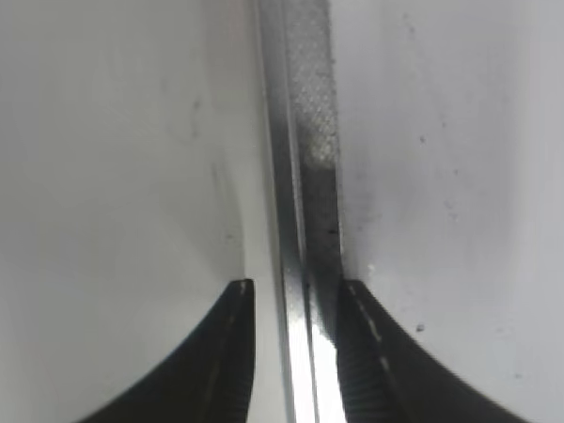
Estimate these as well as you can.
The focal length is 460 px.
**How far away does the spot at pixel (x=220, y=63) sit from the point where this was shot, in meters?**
0.108

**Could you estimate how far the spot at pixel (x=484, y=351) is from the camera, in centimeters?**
13.3

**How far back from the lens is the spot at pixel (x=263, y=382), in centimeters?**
13.5

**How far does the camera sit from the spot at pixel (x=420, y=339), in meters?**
0.131

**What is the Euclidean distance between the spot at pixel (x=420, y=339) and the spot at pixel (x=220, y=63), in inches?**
3.6

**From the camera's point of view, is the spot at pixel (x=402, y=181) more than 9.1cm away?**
Yes

